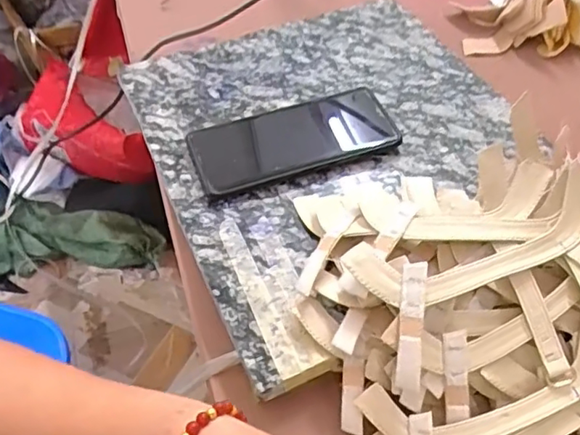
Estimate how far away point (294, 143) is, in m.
0.459
